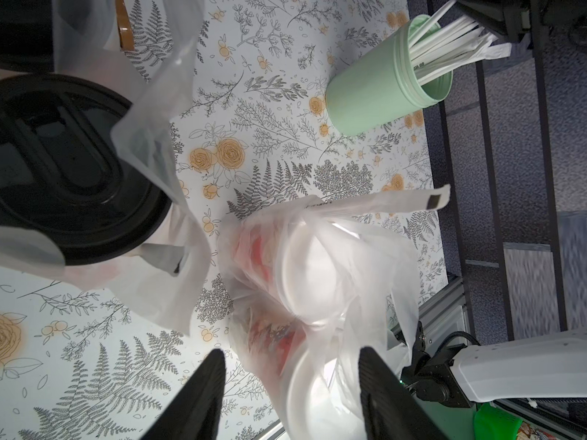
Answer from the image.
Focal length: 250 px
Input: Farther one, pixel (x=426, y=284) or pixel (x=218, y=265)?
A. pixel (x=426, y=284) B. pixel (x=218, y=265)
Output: A
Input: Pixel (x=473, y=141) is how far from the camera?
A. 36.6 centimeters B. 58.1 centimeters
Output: B
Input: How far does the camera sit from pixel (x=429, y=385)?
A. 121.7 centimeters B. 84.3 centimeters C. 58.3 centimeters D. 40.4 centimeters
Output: D
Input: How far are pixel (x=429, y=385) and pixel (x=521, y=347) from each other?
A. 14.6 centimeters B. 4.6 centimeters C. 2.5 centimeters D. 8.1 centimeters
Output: A
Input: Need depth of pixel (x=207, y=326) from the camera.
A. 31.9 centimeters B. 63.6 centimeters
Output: A
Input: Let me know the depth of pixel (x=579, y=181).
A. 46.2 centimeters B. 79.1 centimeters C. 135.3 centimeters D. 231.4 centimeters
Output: A
